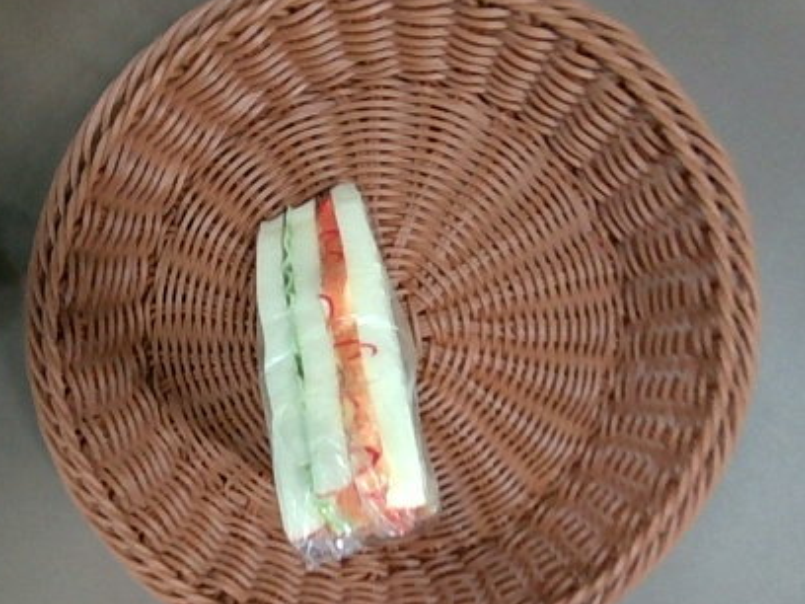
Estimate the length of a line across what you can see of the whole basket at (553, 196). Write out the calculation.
Physical span ~ 28.9 cm
Opposite edges: (29, 305), (757, 324)
Span in the image = sqrt((757 - 29)**2 + (324 - 305)**2) = 728 px
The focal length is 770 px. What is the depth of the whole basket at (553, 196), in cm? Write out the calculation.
Depth = focal length * physical span / span in the image = 770 * 28.9 / 728 = 30.6 cm
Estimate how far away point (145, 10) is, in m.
0.340
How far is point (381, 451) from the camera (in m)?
0.251
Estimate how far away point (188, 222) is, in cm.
34.1
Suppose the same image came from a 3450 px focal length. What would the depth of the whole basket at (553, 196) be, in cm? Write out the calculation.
Depth = focal length * physical span / span in the image = 3450 * 28.9 / 728 = 137.0 cm
